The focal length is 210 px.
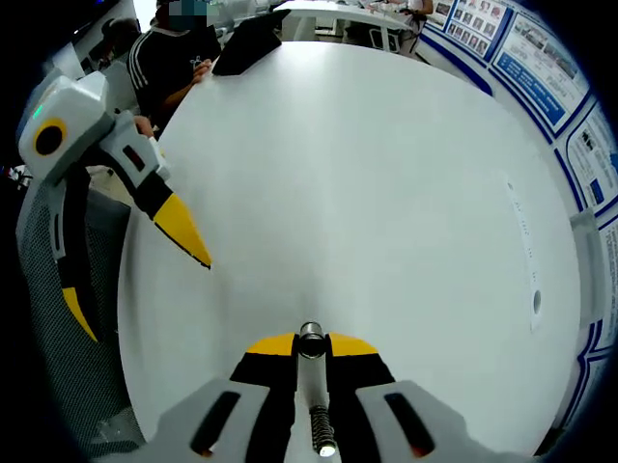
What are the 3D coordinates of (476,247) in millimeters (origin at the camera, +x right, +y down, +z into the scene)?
(195, 10, 185)

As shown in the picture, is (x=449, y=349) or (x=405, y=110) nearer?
(x=449, y=349)

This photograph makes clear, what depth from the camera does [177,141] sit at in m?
0.21

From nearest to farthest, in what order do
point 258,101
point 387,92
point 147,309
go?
point 147,309, point 258,101, point 387,92

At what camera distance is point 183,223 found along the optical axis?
0.10 metres

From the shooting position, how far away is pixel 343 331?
152mm

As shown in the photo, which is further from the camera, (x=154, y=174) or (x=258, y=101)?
(x=258, y=101)

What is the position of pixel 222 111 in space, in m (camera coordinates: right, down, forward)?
(-0.130, -0.184, 0.232)

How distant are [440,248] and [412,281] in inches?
2.02

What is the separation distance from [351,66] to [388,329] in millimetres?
456

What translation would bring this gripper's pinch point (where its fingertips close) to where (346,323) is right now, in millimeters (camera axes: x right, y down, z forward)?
(23, 7, 29)

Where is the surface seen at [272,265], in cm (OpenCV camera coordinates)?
(-3.3, 2.3, 16.7)

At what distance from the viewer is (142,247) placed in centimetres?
16.3

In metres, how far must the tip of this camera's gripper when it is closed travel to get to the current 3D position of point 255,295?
0.06

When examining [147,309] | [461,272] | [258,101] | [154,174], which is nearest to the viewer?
[154,174]

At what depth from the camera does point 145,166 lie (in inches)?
3.26

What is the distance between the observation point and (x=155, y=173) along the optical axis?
0.284 feet

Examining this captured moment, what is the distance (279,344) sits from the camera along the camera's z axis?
8.8cm

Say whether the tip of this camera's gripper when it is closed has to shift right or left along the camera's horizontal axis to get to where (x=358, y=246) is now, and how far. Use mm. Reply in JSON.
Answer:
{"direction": "right", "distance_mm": 37}

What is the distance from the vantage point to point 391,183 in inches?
7.93

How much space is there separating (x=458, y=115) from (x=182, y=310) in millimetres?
539

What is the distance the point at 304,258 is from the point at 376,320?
81 millimetres

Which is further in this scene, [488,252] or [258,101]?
[258,101]

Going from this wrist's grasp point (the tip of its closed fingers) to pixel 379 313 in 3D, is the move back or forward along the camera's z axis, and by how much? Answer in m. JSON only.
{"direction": "forward", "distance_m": 0.033}

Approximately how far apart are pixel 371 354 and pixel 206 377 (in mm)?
149

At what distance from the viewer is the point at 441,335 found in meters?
0.15

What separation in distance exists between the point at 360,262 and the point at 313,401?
5.11 inches
